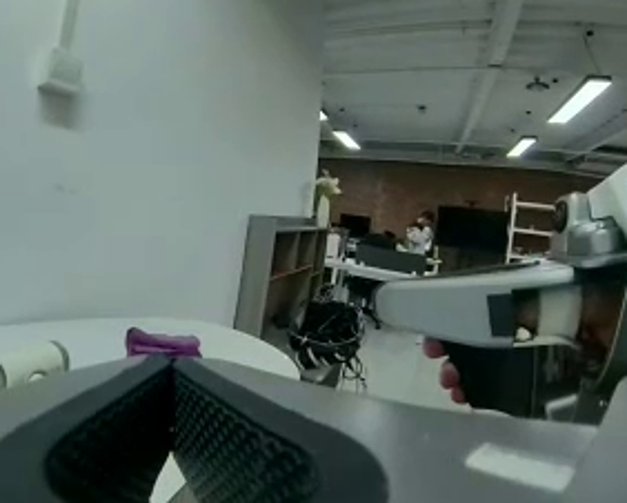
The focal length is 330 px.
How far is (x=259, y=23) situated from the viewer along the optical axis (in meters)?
1.373

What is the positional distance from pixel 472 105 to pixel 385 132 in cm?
128.7

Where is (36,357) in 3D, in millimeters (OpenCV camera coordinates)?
(-397, 185, 390)

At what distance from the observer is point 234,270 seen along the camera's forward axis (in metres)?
1.510

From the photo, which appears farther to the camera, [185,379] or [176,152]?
[176,152]

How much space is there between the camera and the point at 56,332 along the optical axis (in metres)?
0.592

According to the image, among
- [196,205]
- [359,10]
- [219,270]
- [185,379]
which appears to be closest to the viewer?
[185,379]

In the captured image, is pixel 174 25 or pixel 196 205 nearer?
pixel 174 25

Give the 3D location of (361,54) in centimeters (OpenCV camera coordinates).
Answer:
(58.2, -185.6, 310.8)

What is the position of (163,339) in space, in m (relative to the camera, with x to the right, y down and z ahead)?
(-0.308, 0.202, 0.679)

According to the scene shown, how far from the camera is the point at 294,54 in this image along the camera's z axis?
5.948 feet

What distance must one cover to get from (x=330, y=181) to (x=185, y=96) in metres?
1.381

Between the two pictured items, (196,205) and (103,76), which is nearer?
(103,76)

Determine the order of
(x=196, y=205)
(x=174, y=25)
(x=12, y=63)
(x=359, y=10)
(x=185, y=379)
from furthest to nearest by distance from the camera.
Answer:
(x=359, y=10) > (x=196, y=205) > (x=174, y=25) > (x=12, y=63) > (x=185, y=379)

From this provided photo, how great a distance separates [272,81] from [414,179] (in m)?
4.451

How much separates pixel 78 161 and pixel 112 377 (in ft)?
2.563

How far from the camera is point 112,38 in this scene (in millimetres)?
650

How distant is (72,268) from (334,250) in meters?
3.802

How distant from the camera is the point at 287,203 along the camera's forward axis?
6.508 ft

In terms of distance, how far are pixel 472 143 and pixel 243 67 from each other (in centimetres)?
500.1

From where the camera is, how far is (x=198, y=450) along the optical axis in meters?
0.093

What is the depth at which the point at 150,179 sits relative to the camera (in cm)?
89.2

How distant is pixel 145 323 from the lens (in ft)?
2.618
